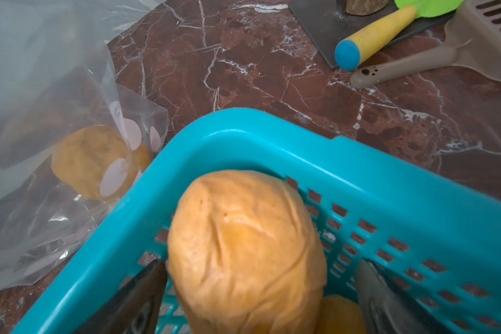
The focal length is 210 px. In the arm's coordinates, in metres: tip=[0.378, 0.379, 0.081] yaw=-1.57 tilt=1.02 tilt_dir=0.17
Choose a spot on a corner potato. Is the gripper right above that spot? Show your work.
Corner potato: at (245, 236)
Where the gripper would land: (260, 268)
Offset right in the picture ≈ 0.004 m
Offset up in the picture ≈ 0.008 m
Picture right, in the arm's axes = (cos(yaw), sin(yaw)) = (cos(-1.57), sin(-1.57)) = (0.001, -1.000)
Picture up, in the arm's axes = (-sin(yaw), cos(yaw)) = (1.000, 0.001)
Move = offset right × picture right + offset up × picture up = 0.004 × (0.001, -1.000) + 0.008 × (1.000, 0.001) = (0.008, -0.004) m
Goal = tip + move = (0.378, 0.379) + (0.008, -0.004) = (0.386, 0.375) m
Distance to move = √(0.008² + (-0.004)²) = 0.009 m
Lined up (within 0.02 m)? 0.009 < 0.02, so yes
